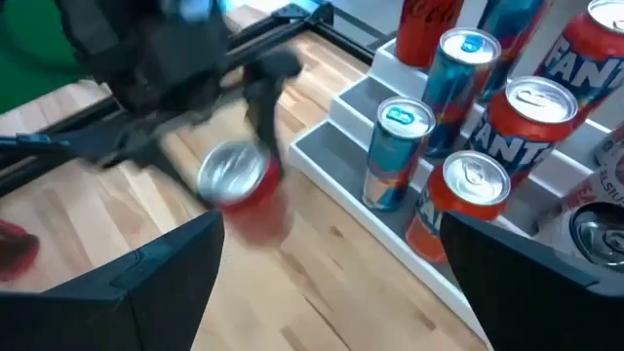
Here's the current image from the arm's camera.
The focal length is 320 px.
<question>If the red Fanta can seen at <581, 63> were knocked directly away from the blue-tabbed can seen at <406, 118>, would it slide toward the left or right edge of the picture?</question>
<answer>right</answer>
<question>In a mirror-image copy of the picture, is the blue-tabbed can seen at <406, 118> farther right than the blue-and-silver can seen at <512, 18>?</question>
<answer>yes</answer>
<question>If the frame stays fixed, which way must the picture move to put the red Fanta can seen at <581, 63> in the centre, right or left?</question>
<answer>left</answer>
